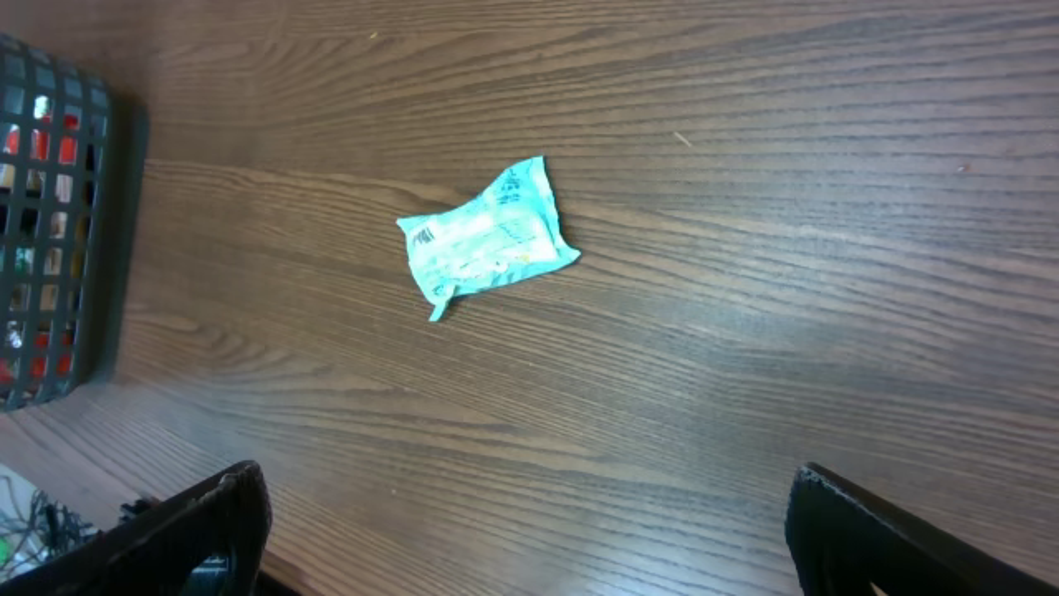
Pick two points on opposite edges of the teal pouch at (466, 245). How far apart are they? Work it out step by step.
Real span ≈ 11.7 cm
Endpoints: (411, 269), (554, 209)
Span in the image = √((554 - 411)² + (269 - 209)²) = 155 px
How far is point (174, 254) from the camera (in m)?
0.567
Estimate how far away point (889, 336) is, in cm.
29.0
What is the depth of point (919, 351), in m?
0.284
